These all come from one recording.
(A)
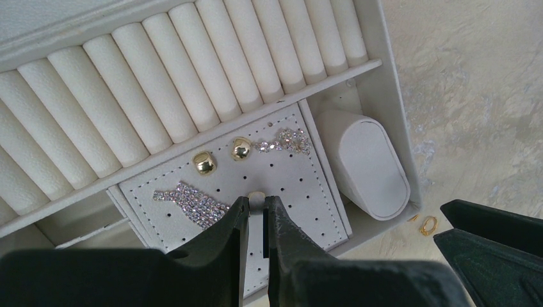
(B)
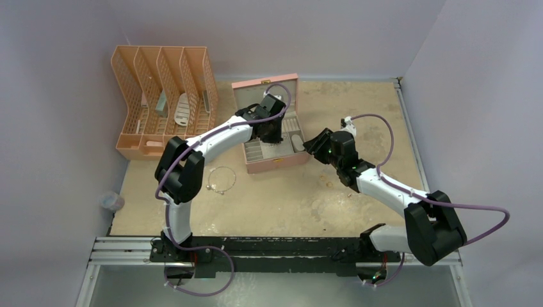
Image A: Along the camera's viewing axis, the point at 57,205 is 12.9 cm out.
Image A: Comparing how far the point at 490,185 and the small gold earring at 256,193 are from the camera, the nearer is the small gold earring at 256,193.
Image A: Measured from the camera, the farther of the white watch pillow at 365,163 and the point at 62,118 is the white watch pillow at 365,163.
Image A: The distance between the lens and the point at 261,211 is 15.3 cm.
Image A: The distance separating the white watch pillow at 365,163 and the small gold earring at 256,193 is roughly 6.5 cm.
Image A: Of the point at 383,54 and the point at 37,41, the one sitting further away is the point at 383,54.
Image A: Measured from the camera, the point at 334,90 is 18.5 cm away.
